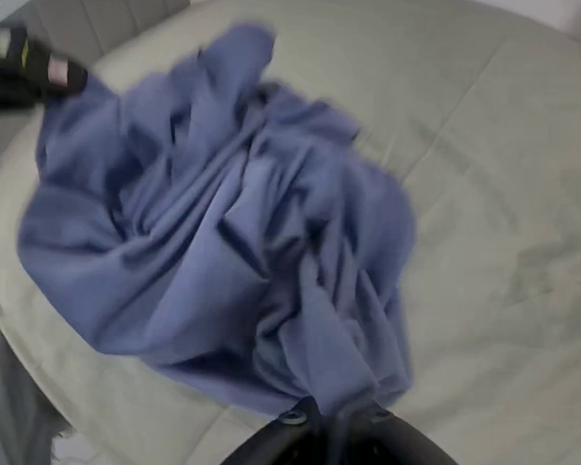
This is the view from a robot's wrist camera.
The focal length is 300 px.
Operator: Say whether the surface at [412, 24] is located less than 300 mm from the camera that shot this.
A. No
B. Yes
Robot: A.
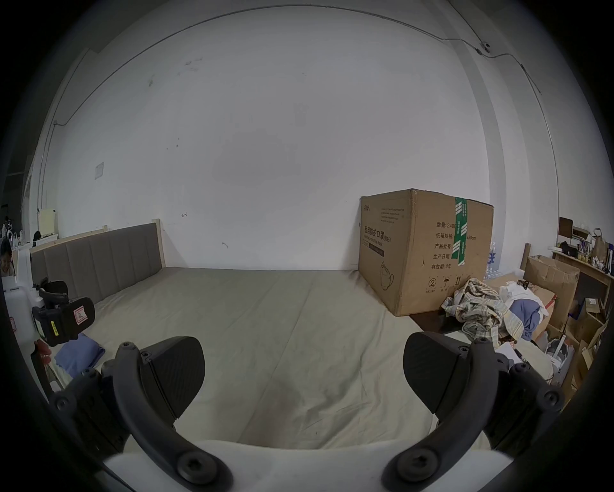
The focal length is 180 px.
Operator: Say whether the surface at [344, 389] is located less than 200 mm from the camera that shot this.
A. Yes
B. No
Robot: B.
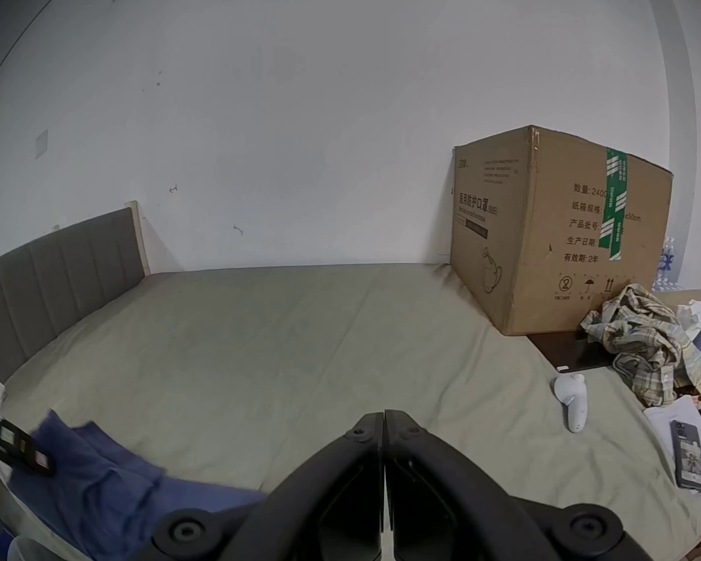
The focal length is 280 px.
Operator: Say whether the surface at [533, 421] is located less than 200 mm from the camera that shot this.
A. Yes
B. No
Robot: B.
